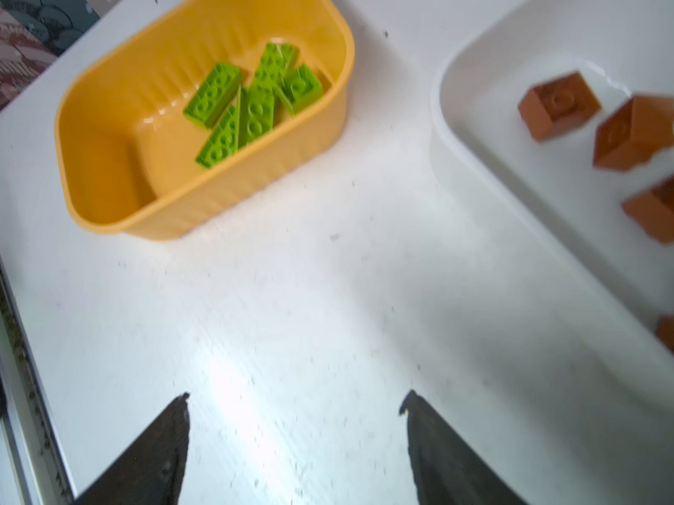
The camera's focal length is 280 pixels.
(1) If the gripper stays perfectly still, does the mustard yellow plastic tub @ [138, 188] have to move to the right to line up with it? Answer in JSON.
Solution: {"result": true}
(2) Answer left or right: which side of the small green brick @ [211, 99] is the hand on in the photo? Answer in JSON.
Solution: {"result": "right"}
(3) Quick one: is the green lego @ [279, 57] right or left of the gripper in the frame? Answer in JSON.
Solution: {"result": "left"}
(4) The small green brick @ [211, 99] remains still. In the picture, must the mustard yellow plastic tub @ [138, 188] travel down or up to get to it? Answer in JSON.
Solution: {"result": "up"}
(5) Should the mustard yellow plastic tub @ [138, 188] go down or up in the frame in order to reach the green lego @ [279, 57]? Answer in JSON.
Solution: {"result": "up"}
